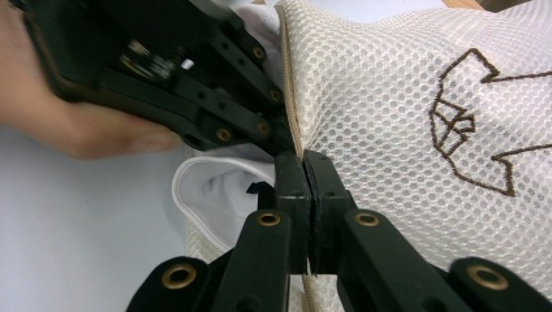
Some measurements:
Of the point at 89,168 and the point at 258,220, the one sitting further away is the point at 89,168.
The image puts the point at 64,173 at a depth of 16 cm.
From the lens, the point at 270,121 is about 15 cm away.
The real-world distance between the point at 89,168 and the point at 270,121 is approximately 11 cm.
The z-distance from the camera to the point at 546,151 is 15 cm.
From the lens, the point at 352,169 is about 14 cm away.
